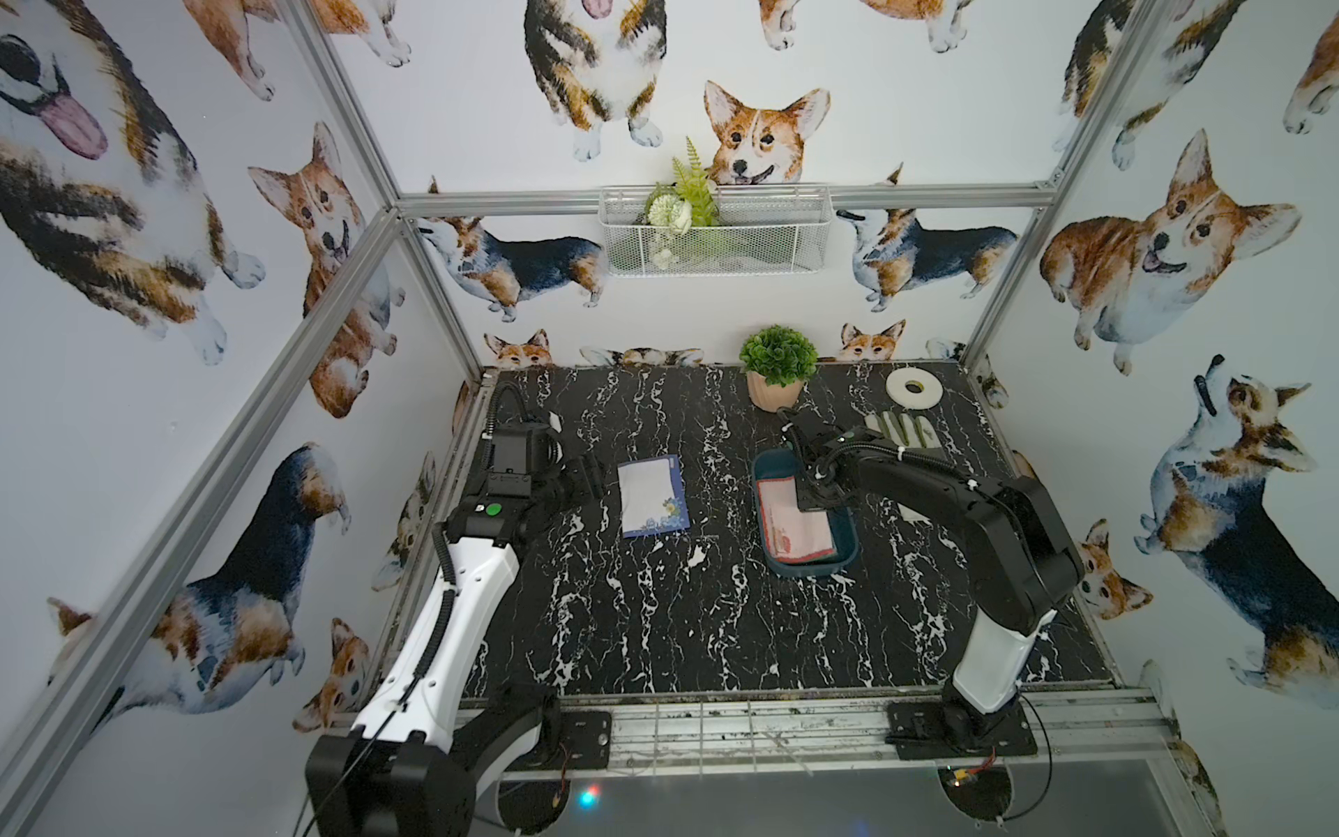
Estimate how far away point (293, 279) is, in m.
0.735
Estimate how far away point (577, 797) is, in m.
0.764
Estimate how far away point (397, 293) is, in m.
0.964
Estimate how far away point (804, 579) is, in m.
0.909
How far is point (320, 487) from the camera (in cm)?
74.8
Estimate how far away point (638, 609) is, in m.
0.878
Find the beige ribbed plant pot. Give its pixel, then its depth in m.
(775, 398), 1.107 m
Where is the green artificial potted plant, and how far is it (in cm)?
(776, 361), 101.3 cm
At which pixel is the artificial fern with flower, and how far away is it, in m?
(673, 208), 0.832 m
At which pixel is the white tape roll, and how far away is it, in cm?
(909, 388), 118.9 cm
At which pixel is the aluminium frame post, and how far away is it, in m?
(368, 147), 0.847 m
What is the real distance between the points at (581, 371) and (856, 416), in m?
0.646
